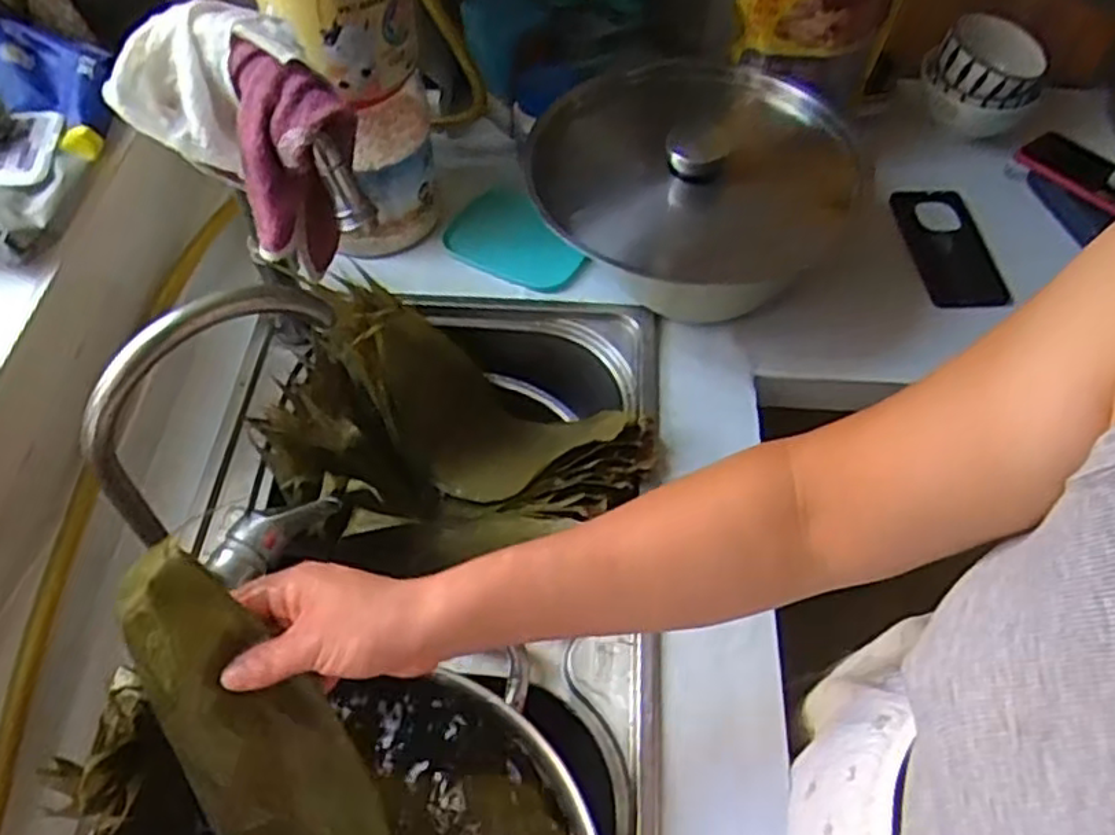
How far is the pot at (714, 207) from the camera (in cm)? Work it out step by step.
Edge pixels: (527, 190), (864, 190)
Real size ≈ 33.1 cm
Apparent size = 864 − 527 = 337 px
Focal length ≈ 820 px
Distance = focal length × real size ÷ apparent size = 820 × 33.1 ÷ 337 = 80.5 cm
